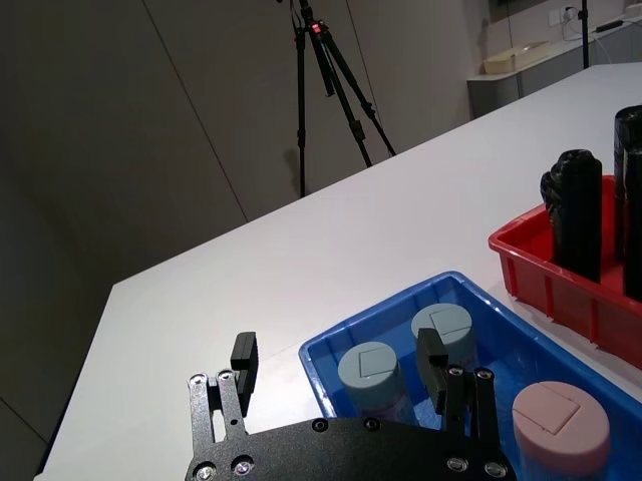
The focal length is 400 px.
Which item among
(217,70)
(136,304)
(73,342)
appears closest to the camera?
(136,304)

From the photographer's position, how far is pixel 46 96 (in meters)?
1.670

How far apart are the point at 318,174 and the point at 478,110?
118.4cm

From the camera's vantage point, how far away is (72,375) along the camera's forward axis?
1.421 meters

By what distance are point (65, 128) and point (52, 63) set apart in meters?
0.264

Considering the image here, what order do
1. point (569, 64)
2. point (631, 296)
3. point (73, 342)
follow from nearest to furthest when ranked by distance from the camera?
1. point (631, 296)
2. point (73, 342)
3. point (569, 64)

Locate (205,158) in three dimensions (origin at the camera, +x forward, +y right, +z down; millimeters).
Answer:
(1982, -583, -427)

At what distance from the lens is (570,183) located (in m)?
0.320

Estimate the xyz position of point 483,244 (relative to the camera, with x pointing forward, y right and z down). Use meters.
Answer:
(0.541, 0.223, 0.001)

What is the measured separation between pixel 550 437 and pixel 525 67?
2.573m

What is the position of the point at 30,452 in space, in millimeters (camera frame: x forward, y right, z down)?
(1140, -847, 611)

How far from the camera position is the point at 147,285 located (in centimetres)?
80.4

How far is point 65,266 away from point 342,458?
6.101 ft

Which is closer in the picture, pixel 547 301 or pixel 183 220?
pixel 547 301

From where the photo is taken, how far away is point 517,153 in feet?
2.432

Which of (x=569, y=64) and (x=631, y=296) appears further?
(x=569, y=64)

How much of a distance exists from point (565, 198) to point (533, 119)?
65.0 centimetres

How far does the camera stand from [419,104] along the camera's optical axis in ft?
7.783

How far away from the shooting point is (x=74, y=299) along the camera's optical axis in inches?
63.02

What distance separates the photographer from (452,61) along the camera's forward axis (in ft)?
7.697

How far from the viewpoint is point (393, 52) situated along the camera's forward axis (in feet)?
7.126

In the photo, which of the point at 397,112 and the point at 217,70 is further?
the point at 397,112

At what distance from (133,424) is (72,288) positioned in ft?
4.607
